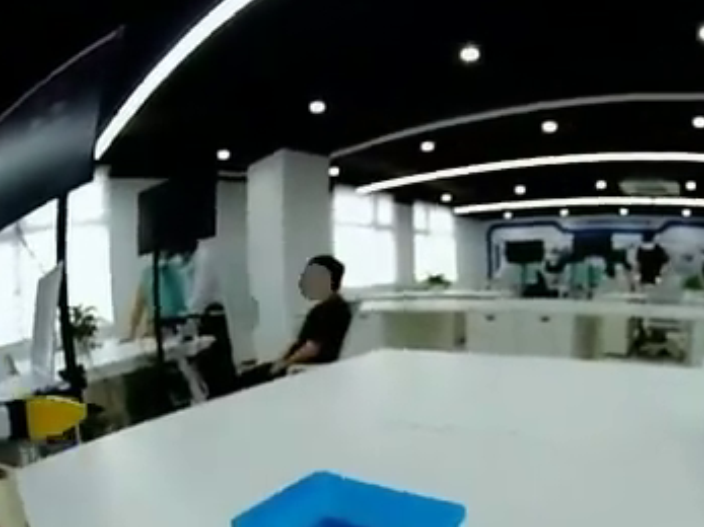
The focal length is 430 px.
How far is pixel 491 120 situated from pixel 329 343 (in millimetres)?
3102

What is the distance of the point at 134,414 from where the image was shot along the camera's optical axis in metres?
2.55

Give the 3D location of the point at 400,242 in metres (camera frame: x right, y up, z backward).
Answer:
(0.610, 0.271, -5.462)

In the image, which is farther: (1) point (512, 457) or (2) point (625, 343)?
(2) point (625, 343)

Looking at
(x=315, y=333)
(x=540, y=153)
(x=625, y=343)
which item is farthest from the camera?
(x=540, y=153)

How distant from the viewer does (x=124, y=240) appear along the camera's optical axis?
409.0 cm

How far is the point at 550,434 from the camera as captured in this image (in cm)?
53.1

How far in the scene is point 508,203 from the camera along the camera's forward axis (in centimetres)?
517.0

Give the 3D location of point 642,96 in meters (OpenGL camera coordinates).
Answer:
(2.269, 1.618, -2.873)

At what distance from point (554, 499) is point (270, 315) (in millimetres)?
4115

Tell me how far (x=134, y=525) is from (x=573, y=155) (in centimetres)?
515.9

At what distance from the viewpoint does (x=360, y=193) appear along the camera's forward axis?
221.92 inches

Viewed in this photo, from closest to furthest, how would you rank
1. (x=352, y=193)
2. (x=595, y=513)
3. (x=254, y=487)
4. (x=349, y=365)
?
1. (x=595, y=513)
2. (x=254, y=487)
3. (x=349, y=365)
4. (x=352, y=193)

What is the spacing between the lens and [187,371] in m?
2.31

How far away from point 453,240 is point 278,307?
8.148 feet

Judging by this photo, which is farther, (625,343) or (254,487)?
(625,343)

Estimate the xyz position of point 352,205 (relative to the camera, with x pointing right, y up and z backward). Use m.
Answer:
(-0.023, 0.752, -5.576)

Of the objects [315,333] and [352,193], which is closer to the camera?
[315,333]

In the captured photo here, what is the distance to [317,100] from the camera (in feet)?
11.55

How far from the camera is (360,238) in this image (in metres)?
5.57

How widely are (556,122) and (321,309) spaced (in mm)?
3270

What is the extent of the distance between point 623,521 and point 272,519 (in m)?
0.33

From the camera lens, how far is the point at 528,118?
4.03m
